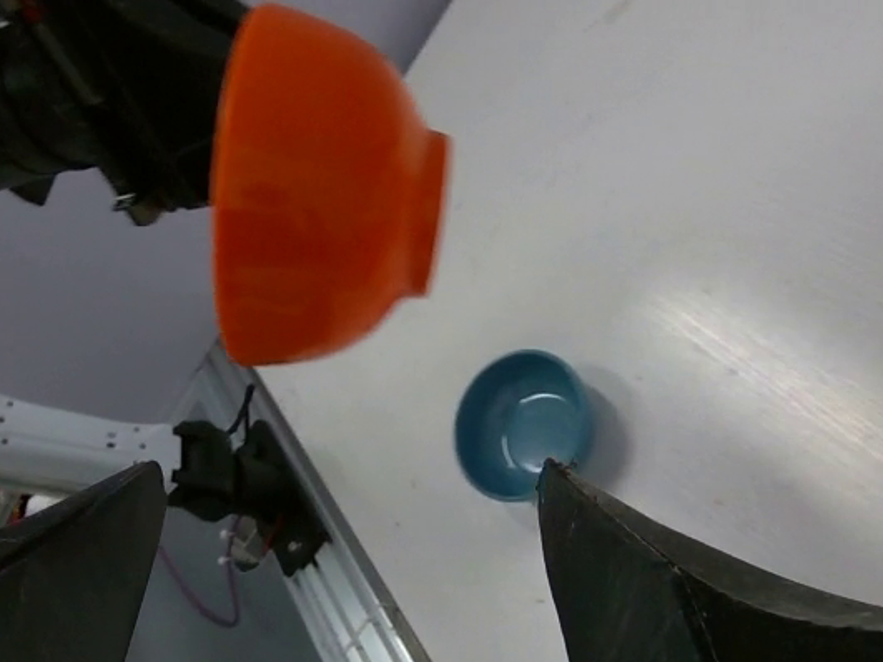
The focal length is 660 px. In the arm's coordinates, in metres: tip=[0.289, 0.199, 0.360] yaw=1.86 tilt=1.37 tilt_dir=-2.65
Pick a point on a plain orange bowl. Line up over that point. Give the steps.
Plain orange bowl: at (328, 165)
Going straight down, the gripper lands at: (794, 598)
Offset right in the picture ≈ 0.006 m (as if seen from straight overhead; perspective puts the point's pixel left of the landing spot)
Offset up in the picture ≈ 0.077 m
Picture right, in the arm's axes = (cos(yaw), sin(yaw)) = (cos(1.86), sin(1.86)) = (-0.285, 0.958)
Picture up, in the arm's axes = (-sin(yaw), cos(yaw)) = (-0.958, -0.285)
Move = offset right × picture right + offset up × picture up = 0.006 × (-0.285, 0.958) + 0.077 × (-0.958, -0.285) = (-0.075, -0.016) m
New position = tip + move = (0.289, 0.199) + (-0.075, -0.016) = (0.214, 0.183) m
Length of the move = √((-0.075)² + (-0.016)²) = 0.077 m
Lined up to begin with (within 0.02 m)? 0.077 ≥ 0.02, so no
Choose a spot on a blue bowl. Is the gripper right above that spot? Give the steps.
Blue bowl: at (522, 414)
Going straight down, the gripper lands at: (794, 598)
Offset right in the picture ≈ -0.159 m
Offset up in the picture ≈ 0.155 m
Picture right, in the arm's axes = (cos(yaw), sin(yaw)) = (cos(1.86), sin(1.86)) = (-0.285, 0.958)
Picture up, in the arm's axes = (-sin(yaw), cos(yaw)) = (-0.958, -0.285)
Move = offset right × picture right + offset up × picture up = -0.159 × (-0.285, 0.958) + 0.155 × (-0.958, -0.285) = (-0.103, -0.196) m
New position = tip + move = (0.289, 0.199) + (-0.103, -0.196) = (0.186, 0.003) m
Length of the move = √((-0.103)² + (-0.196)²) = 0.221 m
Lined up (within 0.02 m)? 0.221 ≥ 0.02, so no
